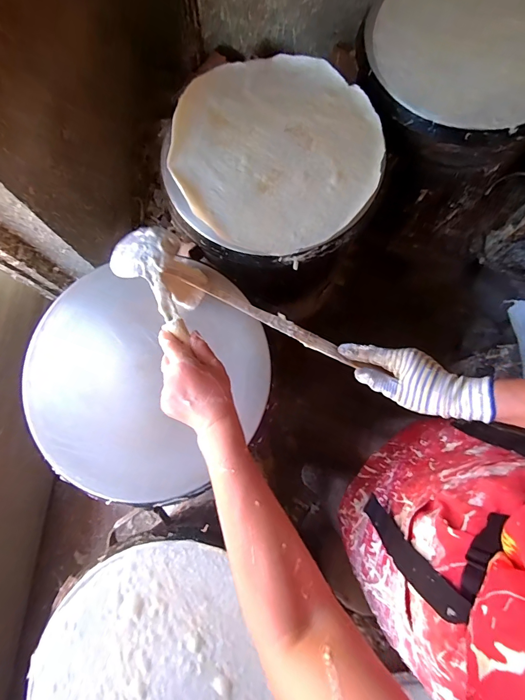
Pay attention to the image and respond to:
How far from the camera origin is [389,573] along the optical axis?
0.509m

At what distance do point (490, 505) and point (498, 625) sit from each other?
0.508 feet

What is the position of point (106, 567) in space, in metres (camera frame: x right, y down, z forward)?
(-0.218, 0.304, 0.517)

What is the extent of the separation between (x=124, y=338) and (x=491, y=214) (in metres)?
1.010

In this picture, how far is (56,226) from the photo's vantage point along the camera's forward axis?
78.2 cm

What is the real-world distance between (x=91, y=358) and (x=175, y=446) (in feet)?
0.632

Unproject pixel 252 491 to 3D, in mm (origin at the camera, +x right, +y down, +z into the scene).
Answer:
(-10, 136, 358)

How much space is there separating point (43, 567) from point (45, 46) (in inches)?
61.15

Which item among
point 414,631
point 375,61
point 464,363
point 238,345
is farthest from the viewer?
point 464,363

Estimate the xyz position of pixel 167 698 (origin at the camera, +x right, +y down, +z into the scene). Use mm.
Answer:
(-121, 446, 474)

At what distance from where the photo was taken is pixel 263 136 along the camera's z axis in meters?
0.626

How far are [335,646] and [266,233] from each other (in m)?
0.518

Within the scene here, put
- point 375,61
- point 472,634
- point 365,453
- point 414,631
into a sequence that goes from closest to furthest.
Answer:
point 472,634 < point 414,631 < point 375,61 < point 365,453

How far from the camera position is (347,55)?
96.2 cm

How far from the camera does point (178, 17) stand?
0.953m

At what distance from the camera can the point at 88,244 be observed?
0.914 meters

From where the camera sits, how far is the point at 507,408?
40.5 centimetres

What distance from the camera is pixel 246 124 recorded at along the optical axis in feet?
2.078

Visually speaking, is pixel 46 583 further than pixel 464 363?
Yes

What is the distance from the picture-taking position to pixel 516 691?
0.686ft

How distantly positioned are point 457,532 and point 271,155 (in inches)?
23.32

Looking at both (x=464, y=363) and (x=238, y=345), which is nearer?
(x=238, y=345)

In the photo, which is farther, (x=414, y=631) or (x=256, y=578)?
(x=414, y=631)
